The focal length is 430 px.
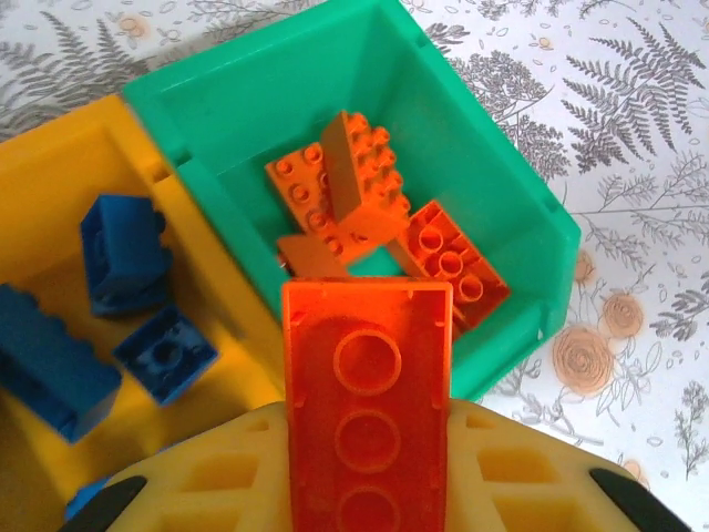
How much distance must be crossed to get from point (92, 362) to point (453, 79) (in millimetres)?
190

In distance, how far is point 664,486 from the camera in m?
0.240

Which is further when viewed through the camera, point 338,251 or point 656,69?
point 656,69

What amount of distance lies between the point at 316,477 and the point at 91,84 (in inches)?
9.70

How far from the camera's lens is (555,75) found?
0.974ft

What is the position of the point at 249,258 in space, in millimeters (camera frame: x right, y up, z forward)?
(-37, 3, 146)

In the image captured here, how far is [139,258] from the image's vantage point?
0.525ft

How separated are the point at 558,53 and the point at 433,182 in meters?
0.168

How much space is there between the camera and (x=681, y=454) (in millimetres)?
246

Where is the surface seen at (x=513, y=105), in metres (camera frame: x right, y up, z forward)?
(0.103, 0.106, 0.284)

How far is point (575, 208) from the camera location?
273 mm

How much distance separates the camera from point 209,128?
0.189 meters

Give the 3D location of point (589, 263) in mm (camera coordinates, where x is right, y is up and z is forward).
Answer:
(143, 2, 265)

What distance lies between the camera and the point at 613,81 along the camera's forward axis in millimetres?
306

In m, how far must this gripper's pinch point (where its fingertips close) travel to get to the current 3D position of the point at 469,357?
0.106

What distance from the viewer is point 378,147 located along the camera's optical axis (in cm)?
22.2

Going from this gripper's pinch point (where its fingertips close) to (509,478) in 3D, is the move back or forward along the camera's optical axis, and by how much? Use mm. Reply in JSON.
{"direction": "back", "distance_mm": 22}

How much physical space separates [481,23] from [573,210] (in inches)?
5.64

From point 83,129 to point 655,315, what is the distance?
12.32 inches

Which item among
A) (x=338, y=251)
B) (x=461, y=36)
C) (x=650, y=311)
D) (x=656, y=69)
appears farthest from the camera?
(x=656, y=69)

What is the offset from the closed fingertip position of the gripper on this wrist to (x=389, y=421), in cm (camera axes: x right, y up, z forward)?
(0.4, 0.6, -1.5)

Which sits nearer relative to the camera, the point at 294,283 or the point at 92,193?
the point at 294,283

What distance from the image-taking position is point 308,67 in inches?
7.60

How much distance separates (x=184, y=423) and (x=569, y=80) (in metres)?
0.321

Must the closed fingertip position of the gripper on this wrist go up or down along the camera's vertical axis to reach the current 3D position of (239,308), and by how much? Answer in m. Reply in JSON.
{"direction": "up", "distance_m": 0.020}

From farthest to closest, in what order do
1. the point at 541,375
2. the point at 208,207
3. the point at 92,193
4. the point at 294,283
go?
the point at 541,375
the point at 92,193
the point at 208,207
the point at 294,283

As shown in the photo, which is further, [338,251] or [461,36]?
[461,36]
